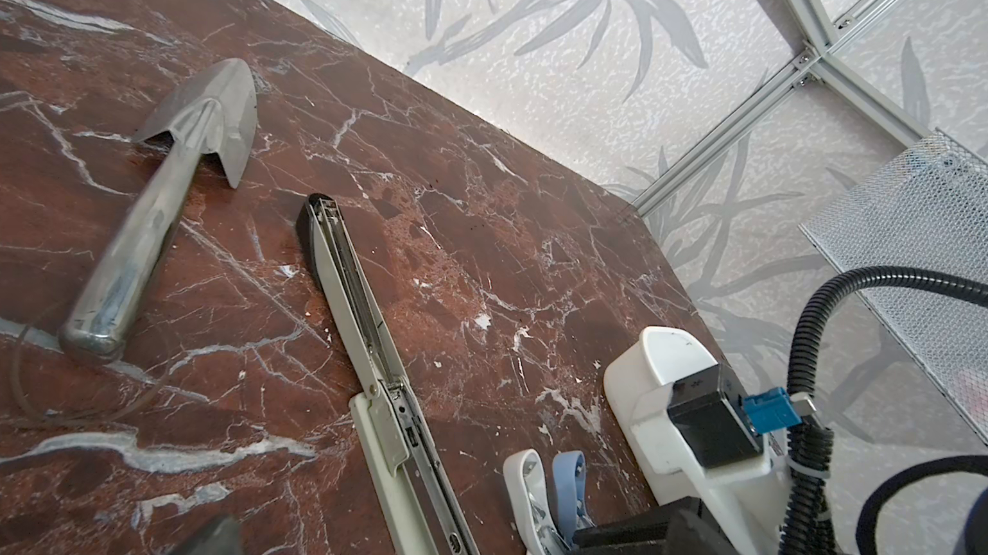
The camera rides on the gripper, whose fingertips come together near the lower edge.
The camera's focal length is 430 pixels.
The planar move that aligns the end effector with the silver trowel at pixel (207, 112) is 16.0cm left and 5.8cm up.
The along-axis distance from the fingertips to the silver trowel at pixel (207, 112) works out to 25.0cm.
